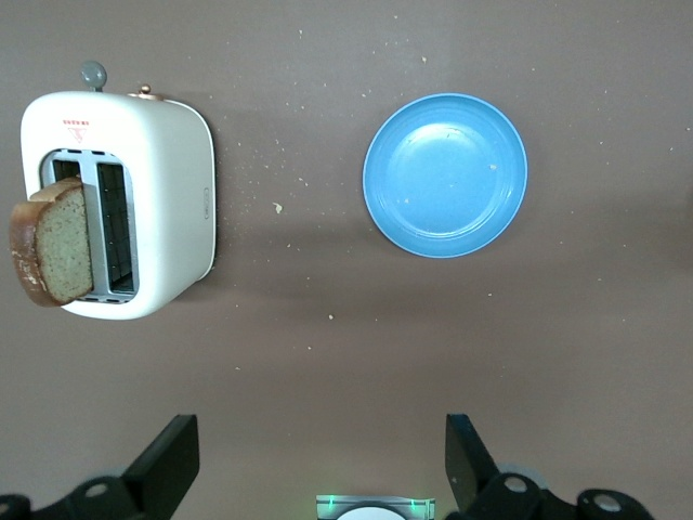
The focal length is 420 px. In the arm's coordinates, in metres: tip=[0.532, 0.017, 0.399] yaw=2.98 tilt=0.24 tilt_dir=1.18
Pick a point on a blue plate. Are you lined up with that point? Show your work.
Blue plate: pixel (446, 161)
Going straight down, the gripper lands at: (358, 214)
Gap right in the picture ≈ 0.111 m
Gap up in the picture ≈ 0.067 m
Picture right, in the arm's axes = (cos(yaw), sin(yaw)) = (cos(2.98), sin(2.98)) = (-0.987, 0.161)
Picture up, in the arm's axes = (-sin(yaw), cos(yaw)) = (-0.161, -0.987)
Move = gap right × picture right + gap up × picture up = 0.111 × (-0.987, 0.161) + 0.067 × (-0.161, -0.987) = (-0.120, -0.048) m
New position = tip + move = (0.532, 0.017) + (-0.120, -0.048) = (0.412, -0.031) m
Length of the move = √((-0.120)² + (-0.048)²) = 0.129 m
Lined up (within 0.02 m)? 0.129 ≥ 0.02, so no
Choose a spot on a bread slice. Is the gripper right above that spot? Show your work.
Bread slice: pixel (49, 238)
Going straight down, the gripper lands at: (358, 214)
Gap right in the picture ≈ -0.256 m
Gap up in the picture ≈ 0.026 m, ignoring height (the point only appears below the landing spot because of the viewpoint)
Picture right, in the arm's axes = (cos(yaw), sin(yaw)) = (cos(2.98), sin(2.98)) = (-0.987, 0.161)
Picture up, in the arm's axes = (-sin(yaw), cos(yaw)) = (-0.161, -0.987)
Move = gap right × picture right + gap up × picture up = -0.256 × (-0.987, 0.161) + 0.026 × (-0.161, -0.987) = (0.248, -0.067) m
New position = tip + move = (0.532, 0.017) + (0.248, -0.067) = (0.780, -0.050) m
Length of the move = √(0.248² + (-0.067)²) = 0.257 m
Lined up (within 0.02 m)? 0.257 ≥ 0.02, so no
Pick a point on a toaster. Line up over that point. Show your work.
Toaster: pixel (141, 151)
Going straight down, the gripper lands at: (358, 214)
Gap right in the picture ≈ -0.193 m
Gap up in the picture ≈ 0.094 m
Picture right, in the arm's axes = (cos(yaw), sin(yaw)) = (cos(2.98), sin(2.98)) = (-0.987, 0.161)
Picture up, in the arm's axes = (-sin(yaw), cos(yaw)) = (-0.161, -0.987)
Move = gap right × picture right + gap up × picture up = -0.193 × (-0.987, 0.161) + 0.094 × (-0.161, -0.987) = (0.175, -0.124) m
New position = tip + move = (0.532, 0.017) + (0.175, -0.124) = (0.707, -0.107) m
Length of the move = √(0.175² + (-0.124)²) = 0.214 m
Lined up before the move (within 0.02 m)? 0.214 ≥ 0.02, so no
